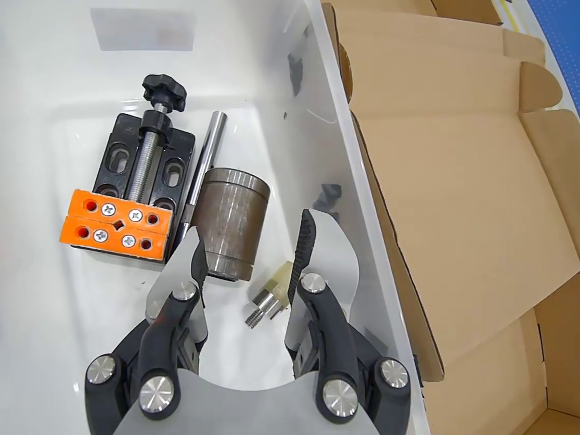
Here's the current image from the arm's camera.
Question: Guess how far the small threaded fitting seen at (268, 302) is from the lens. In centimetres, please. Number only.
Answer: 19.4

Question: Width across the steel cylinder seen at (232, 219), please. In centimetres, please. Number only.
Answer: 4.8

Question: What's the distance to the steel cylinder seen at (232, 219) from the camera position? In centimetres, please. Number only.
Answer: 16.8

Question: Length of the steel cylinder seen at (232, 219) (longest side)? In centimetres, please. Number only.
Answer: 7.1

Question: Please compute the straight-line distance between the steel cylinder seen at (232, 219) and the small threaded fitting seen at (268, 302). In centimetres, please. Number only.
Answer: 7.2

